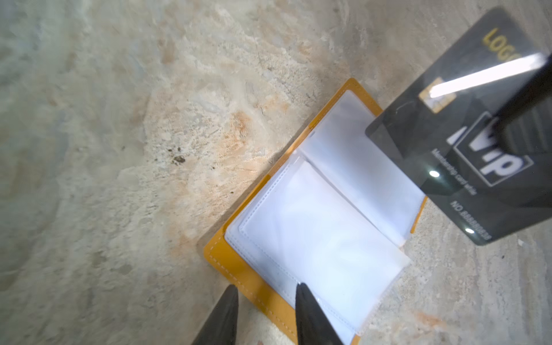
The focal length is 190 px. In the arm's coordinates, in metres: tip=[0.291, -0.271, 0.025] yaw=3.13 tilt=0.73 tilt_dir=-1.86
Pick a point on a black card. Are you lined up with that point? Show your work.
Black card: pixel (465, 155)
Going straight down, the gripper lands at: (258, 287)
Gap right in the picture ≈ 0.084 m
Gap up in the picture ≈ 0.059 m
Picture right, in the arm's axes = (cos(yaw), sin(yaw)) = (cos(3.13), sin(3.13)) = (-1.000, 0.012)
Picture up, in the arm's axes = (-sin(yaw), cos(yaw)) = (-0.012, -1.000)
Move = gap right × picture right + gap up × picture up = 0.084 × (-1.000, 0.012) + 0.059 × (-0.012, -1.000) = (-0.085, -0.058) m
New position = tip + move = (0.291, -0.271) + (-0.085, -0.058) = (0.206, -0.329) m
Length of the move = √((-0.085)² + (-0.058)²) = 0.103 m
Lined up (within 0.02 m)? 0.103 ≥ 0.02, so no
